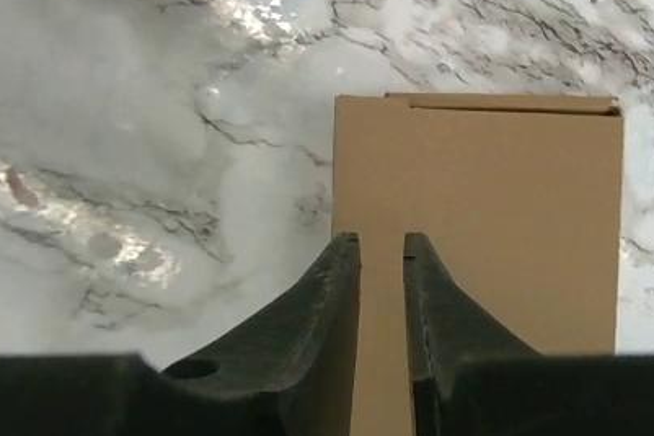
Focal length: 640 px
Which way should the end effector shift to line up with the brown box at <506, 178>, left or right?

right

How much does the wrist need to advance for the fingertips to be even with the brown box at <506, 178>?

5.3 cm

